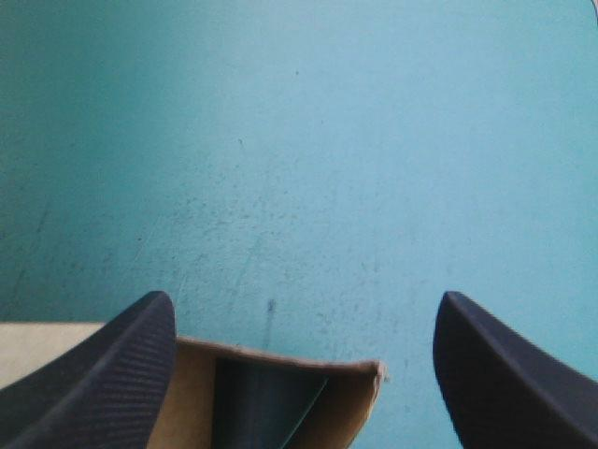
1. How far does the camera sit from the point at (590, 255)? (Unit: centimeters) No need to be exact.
It's roughly 40 cm from the lens.
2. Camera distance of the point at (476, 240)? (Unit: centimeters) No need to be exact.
Around 40 cm.
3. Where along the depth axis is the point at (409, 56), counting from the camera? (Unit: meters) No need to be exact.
Roughly 0.46 m from the viewpoint.
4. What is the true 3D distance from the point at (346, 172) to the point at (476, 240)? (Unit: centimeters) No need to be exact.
They're about 13 cm apart.
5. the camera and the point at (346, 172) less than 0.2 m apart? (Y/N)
N
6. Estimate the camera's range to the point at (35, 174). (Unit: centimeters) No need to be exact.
Around 39 cm.
